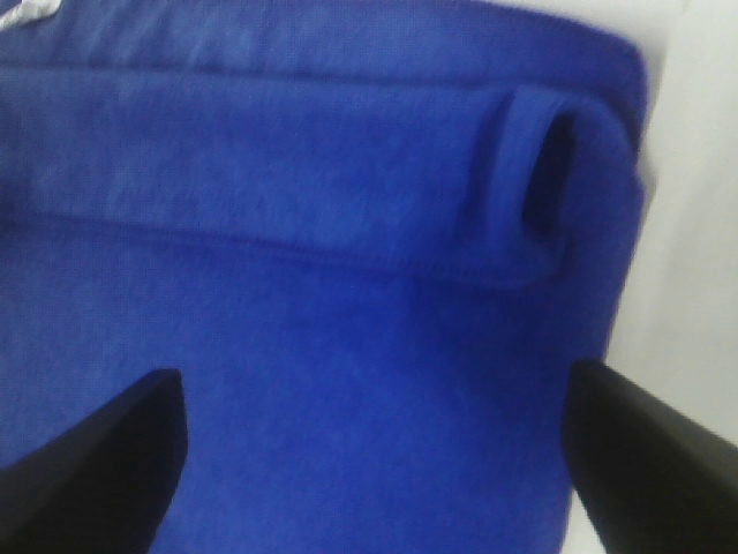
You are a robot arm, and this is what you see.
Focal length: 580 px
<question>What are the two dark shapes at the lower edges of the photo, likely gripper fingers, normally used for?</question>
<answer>Grasping and holding objects</answer>
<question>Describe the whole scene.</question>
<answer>A blue cloth with a folded-over section lies on a pale, whitish surface. Two dark, blurry shapes, likely the gripper's fingers, poke in from the lower left and lower right. A small whitish item is partly visible in the top left corner.</answer>
<question>camera to the towel @ (x=300, y=323) distance pls
(Unit: meters) Roughly is fine.</question>
<answer>0.20</answer>
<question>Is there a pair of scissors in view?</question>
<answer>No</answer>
